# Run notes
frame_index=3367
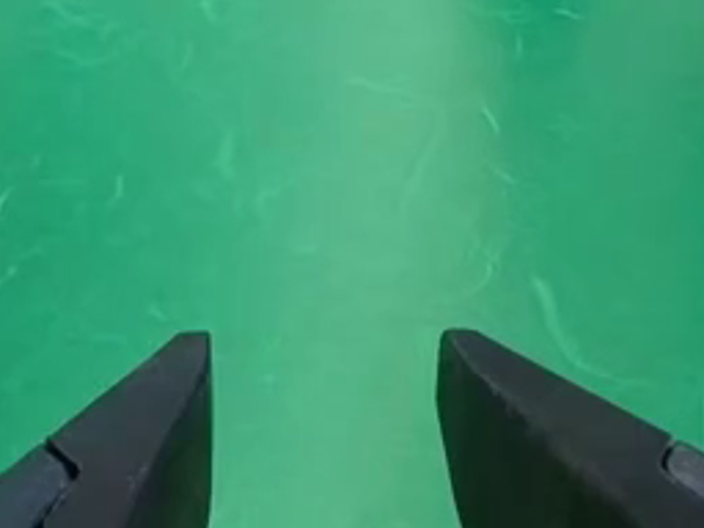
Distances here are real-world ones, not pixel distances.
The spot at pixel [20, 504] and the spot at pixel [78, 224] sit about 0.305 meters from each other.
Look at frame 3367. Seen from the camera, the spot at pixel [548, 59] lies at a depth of 0.374 meters.
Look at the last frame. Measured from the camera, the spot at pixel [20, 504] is 0.063 meters away.
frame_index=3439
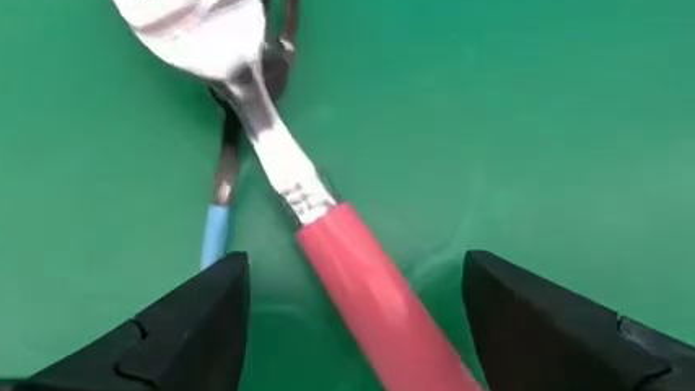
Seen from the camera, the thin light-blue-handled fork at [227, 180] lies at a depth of 0.112 meters.
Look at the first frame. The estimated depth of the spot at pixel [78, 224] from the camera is 0.353 meters.
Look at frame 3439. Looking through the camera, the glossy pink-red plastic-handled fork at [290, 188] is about 0.107 meters away.
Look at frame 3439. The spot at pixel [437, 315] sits 0.114 meters from the camera.
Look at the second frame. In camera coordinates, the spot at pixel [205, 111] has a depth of 0.118 meters.
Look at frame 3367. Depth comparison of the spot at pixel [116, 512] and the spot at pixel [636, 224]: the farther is the spot at pixel [636, 224].
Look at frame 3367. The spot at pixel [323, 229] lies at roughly 0.337 meters from the camera.
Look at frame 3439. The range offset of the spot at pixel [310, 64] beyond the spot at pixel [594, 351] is 0.055 meters.
